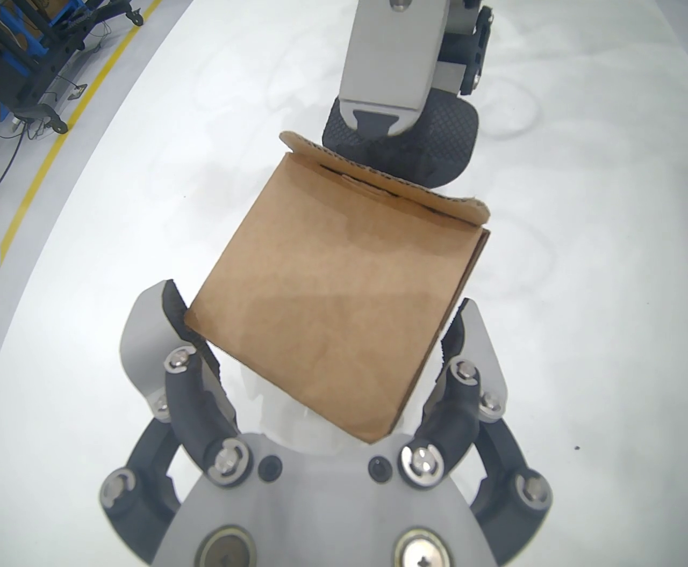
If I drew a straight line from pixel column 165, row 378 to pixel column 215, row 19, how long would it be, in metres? 0.426 metres
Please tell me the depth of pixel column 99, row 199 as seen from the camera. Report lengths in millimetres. 224 millimetres
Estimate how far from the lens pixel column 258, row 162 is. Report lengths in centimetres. 21.1 centimetres
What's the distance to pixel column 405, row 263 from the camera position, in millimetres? 87 millimetres
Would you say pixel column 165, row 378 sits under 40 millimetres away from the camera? No
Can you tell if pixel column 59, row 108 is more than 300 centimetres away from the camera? No
